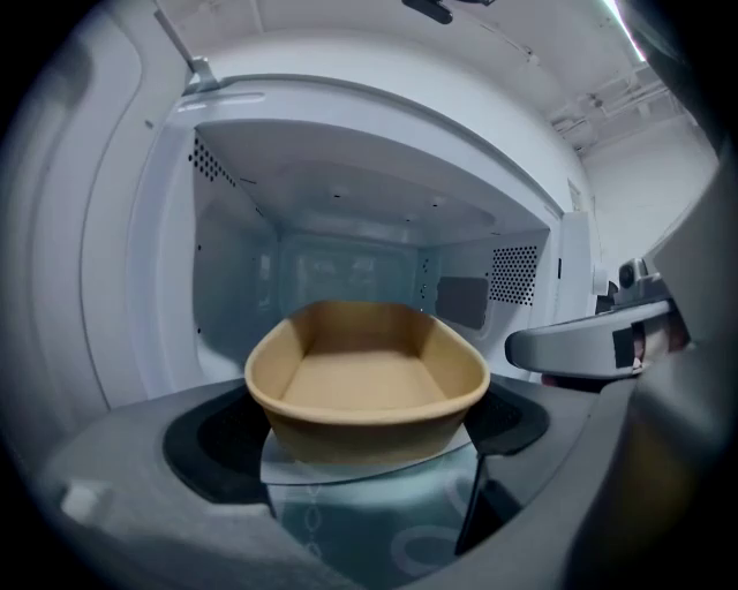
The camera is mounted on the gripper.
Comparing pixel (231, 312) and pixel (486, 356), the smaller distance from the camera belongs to pixel (231, 312).
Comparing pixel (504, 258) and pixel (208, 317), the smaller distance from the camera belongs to pixel (208, 317).
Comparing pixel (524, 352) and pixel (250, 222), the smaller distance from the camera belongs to pixel (524, 352).
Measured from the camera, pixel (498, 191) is 9.7 cm away.
